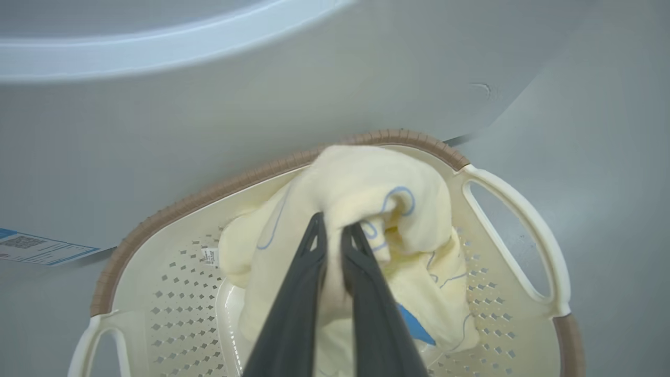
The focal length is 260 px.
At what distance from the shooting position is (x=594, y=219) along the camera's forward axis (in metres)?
0.341

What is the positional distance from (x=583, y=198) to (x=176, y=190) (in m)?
0.512

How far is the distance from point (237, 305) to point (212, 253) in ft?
0.230

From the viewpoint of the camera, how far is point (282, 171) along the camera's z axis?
20.9 cm

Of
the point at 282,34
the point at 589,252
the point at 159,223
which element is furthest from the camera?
the point at 589,252

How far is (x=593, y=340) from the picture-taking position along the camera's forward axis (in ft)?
0.941

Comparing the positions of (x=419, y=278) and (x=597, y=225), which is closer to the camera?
(x=419, y=278)

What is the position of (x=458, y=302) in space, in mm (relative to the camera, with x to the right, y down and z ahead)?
(103, 102, 212)

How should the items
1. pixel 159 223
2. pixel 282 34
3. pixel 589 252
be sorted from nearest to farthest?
pixel 282 34, pixel 159 223, pixel 589 252

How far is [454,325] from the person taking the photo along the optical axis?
20.8cm

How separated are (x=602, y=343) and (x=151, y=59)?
511 mm

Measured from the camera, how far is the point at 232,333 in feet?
0.913

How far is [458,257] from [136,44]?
25.9 centimetres

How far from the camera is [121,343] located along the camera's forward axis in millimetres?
183

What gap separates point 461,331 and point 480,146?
27.0cm

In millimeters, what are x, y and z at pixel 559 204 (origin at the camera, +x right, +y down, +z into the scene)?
(311, 33, 348)

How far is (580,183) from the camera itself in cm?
36.1

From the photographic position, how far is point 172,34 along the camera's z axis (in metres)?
0.128

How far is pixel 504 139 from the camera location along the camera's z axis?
38.6 centimetres

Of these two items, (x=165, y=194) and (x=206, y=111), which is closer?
(x=206, y=111)

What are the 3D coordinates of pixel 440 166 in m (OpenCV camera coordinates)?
(0.085, -0.012, 0.208)

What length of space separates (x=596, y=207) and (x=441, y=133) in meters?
0.248

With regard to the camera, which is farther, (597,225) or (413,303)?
(597,225)
